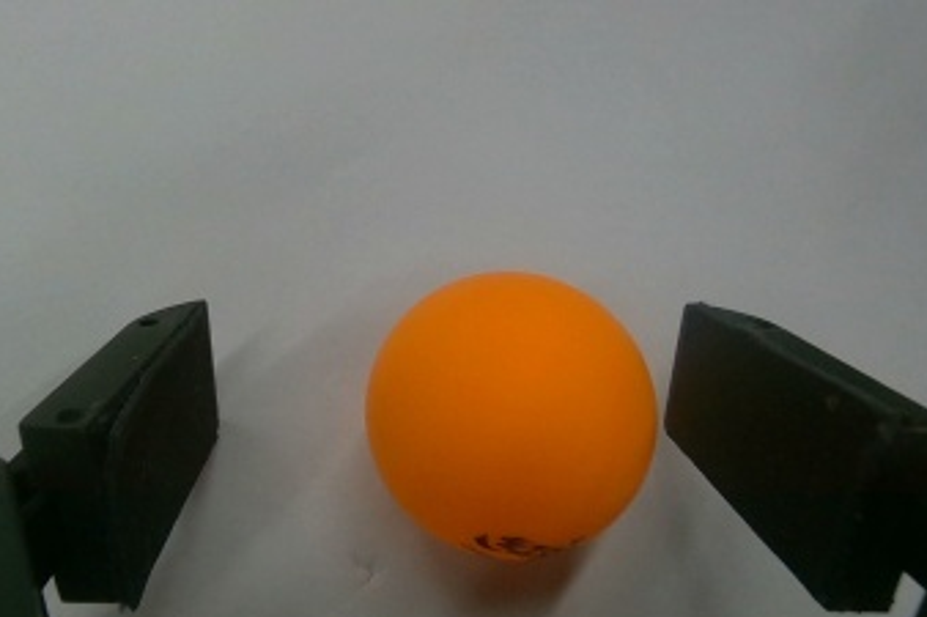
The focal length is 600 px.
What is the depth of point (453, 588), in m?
0.09
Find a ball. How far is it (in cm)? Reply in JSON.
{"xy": [511, 412], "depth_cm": 7.1}
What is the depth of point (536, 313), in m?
0.08
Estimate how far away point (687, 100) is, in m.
0.15
